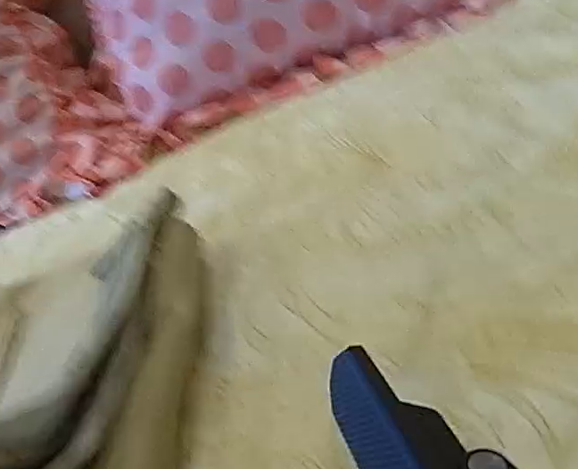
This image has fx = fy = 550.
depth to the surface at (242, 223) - 294 mm
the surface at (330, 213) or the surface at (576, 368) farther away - The surface at (330, 213)
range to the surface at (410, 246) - 216 mm
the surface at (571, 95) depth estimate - 246 mm
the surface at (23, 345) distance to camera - 241 mm
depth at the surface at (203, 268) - 271 mm
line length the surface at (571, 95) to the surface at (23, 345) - 300 mm
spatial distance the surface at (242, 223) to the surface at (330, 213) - 55 mm
